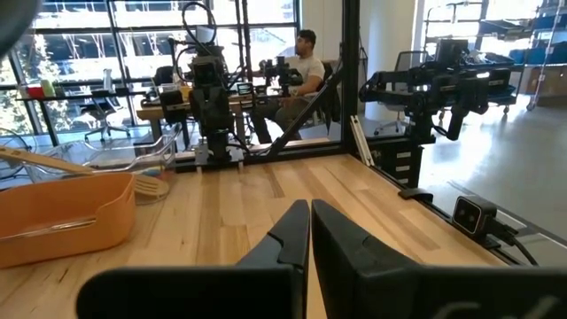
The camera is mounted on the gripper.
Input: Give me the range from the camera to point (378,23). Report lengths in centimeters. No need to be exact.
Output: ~389cm.
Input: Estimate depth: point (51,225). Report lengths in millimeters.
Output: ~504mm.
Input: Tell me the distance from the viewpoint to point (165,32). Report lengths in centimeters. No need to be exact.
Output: ~390cm.
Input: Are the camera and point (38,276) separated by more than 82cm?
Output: No.
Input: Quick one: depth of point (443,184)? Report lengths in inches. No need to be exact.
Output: ~101in.
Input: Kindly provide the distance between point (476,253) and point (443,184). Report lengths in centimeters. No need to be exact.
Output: ~246cm.
